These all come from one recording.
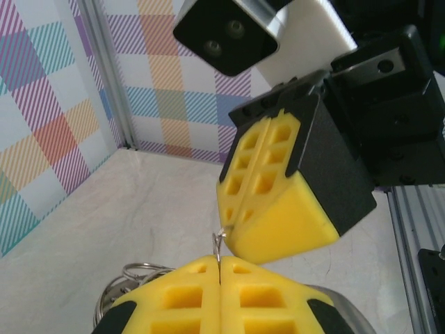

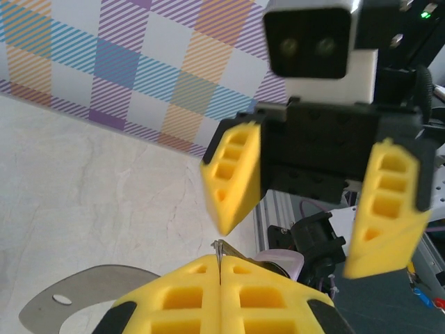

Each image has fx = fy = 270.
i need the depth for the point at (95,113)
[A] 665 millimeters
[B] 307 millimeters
A
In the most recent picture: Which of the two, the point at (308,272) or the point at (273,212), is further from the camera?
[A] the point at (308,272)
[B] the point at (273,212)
B
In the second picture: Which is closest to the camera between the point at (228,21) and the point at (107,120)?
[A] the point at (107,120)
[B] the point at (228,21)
B
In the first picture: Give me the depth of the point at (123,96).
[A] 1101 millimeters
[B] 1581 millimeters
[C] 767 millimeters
C
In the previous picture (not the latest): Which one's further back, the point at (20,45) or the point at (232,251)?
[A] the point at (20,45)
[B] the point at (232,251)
A
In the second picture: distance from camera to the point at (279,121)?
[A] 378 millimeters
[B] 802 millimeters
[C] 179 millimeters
C
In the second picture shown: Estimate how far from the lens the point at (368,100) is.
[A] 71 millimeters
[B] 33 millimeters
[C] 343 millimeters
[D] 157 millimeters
D
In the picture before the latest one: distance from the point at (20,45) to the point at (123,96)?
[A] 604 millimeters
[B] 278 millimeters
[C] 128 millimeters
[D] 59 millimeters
B
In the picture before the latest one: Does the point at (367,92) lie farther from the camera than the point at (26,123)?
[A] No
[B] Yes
A
